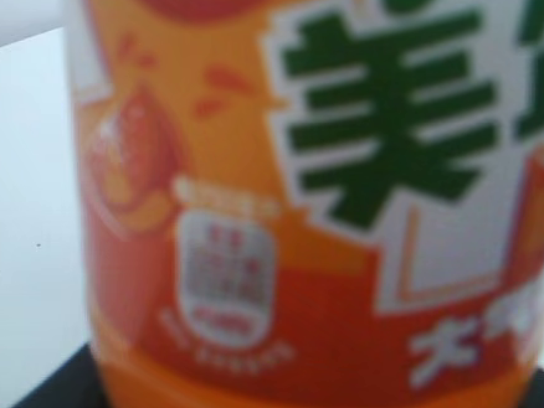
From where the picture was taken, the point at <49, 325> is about 0.269 metres away.
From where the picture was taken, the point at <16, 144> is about 0.411 metres away.
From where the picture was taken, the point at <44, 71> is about 0.533 metres away.
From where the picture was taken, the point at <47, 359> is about 0.253 metres away.
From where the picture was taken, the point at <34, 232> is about 0.326 metres away.
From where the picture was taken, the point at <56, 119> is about 0.449 metres away.
